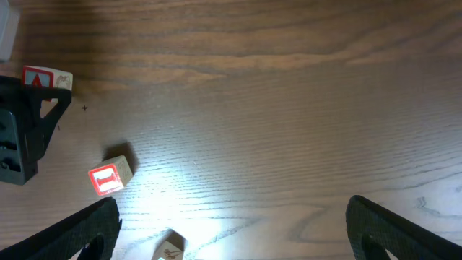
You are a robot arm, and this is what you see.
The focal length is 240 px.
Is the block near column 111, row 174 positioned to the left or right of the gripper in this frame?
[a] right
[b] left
[b]
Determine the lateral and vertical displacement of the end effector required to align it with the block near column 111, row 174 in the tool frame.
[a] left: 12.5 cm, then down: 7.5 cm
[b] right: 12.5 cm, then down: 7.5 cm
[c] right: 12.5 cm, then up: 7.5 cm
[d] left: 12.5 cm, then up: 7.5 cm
[a]
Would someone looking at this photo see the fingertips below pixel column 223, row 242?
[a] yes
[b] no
[b]
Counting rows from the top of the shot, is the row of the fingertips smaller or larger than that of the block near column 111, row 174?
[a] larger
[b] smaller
[a]
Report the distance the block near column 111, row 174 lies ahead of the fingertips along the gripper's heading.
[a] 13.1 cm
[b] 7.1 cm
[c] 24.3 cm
[a]
